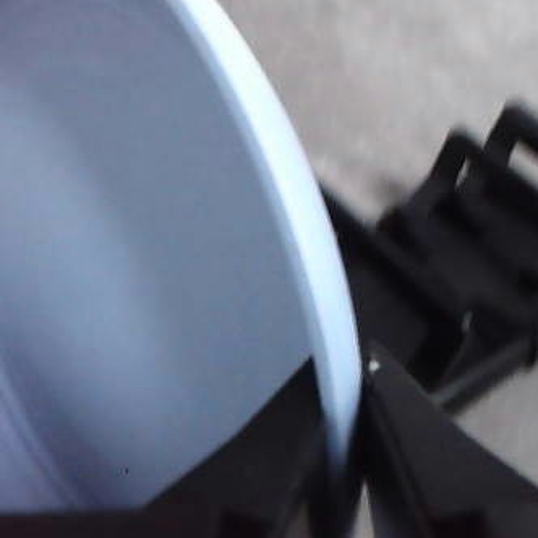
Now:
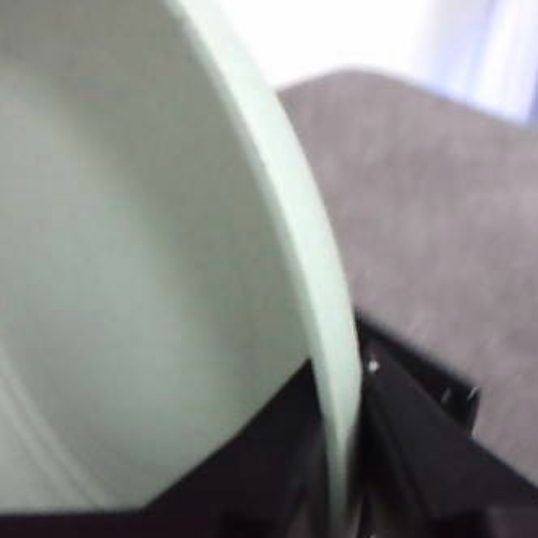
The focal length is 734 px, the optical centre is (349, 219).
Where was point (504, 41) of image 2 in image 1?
out of view
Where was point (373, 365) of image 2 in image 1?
on the gripper
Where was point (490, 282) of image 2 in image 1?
out of view
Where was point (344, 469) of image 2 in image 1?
on the gripper
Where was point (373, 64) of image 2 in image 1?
out of view
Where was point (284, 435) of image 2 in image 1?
on the gripper
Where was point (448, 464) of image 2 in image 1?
on the gripper
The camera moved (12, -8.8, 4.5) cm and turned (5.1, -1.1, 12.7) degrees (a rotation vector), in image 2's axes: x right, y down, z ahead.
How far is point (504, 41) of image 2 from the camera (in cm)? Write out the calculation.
Match in image 1: out of view, so can't triangulate
Estimated depth ≈ 121.6 cm
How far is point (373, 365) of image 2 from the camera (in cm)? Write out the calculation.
Match in image 1: it moves with the camera, so can't triangulate
Estimated depth ≈ 12.2 cm
